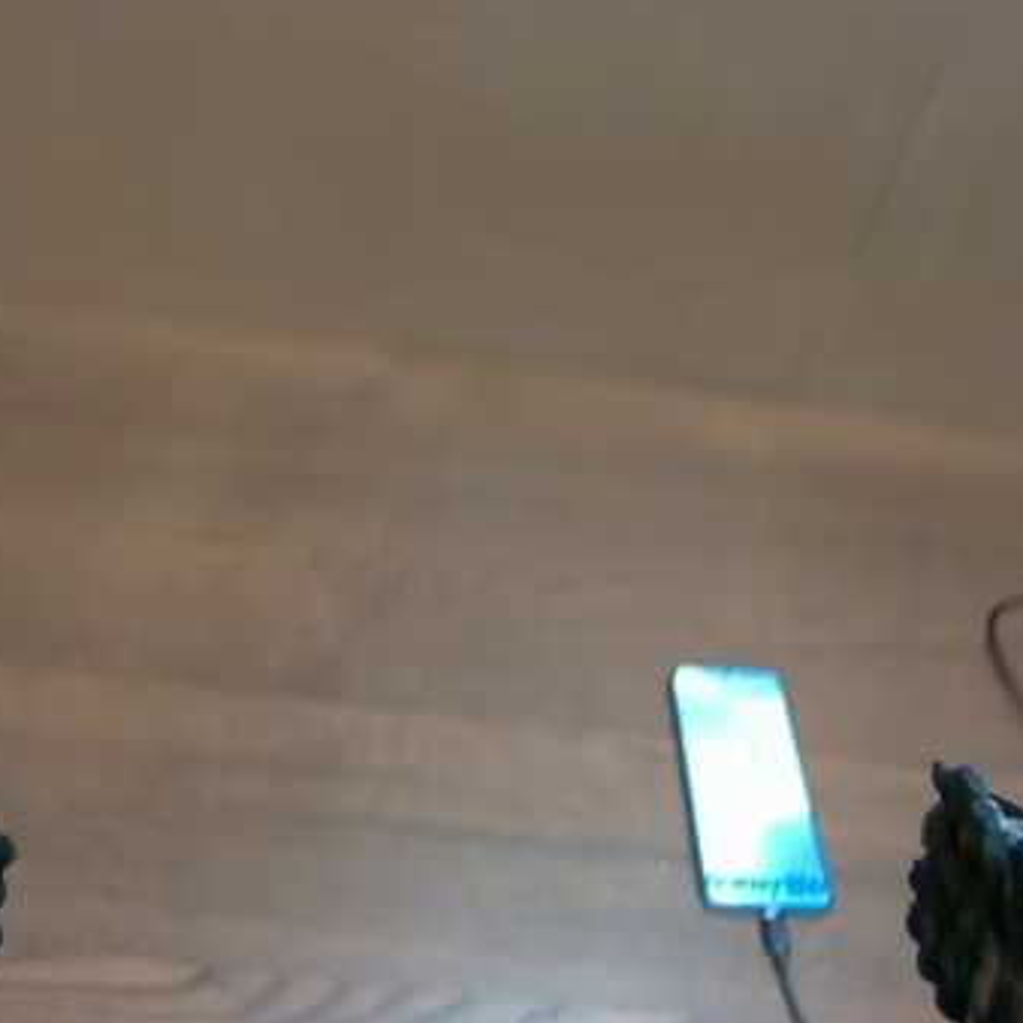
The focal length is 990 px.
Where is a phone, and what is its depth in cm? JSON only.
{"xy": [746, 786], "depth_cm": 59.9}
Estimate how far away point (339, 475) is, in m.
0.751
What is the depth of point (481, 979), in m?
0.507
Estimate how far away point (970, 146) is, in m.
0.732
